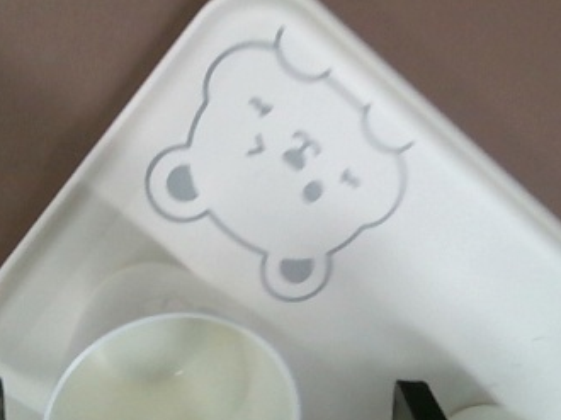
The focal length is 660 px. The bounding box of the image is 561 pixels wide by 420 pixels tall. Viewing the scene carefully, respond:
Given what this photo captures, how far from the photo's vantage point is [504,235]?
313mm

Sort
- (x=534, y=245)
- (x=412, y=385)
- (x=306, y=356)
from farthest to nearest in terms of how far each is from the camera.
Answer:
(x=534, y=245)
(x=306, y=356)
(x=412, y=385)

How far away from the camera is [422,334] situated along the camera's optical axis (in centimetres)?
31.2

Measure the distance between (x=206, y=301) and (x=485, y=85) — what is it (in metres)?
0.155

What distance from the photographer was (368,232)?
0.293 meters

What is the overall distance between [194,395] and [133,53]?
13.7cm

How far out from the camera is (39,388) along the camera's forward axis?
265 mm

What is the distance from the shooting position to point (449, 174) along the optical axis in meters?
0.298

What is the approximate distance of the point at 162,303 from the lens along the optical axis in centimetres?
22.8

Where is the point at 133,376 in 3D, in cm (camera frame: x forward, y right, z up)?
(27.0, -6.0, -6.8)

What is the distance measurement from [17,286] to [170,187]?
71 millimetres

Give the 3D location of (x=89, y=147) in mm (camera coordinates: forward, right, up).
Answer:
(255, -76, 25)

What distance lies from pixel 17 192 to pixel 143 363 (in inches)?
3.37

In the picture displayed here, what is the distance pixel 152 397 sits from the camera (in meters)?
0.266

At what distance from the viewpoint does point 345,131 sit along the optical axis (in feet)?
0.919

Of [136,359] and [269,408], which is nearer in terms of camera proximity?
[269,408]

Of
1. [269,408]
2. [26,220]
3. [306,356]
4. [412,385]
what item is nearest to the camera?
[412,385]

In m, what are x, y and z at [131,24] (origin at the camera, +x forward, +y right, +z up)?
(0.250, -0.058, 0.072)

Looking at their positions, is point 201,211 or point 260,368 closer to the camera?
point 260,368

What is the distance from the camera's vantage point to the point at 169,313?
0.191 meters

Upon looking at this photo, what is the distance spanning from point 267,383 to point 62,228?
0.325 ft

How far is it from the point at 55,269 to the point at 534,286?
22.0 centimetres

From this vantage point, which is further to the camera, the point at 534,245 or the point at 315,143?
the point at 534,245
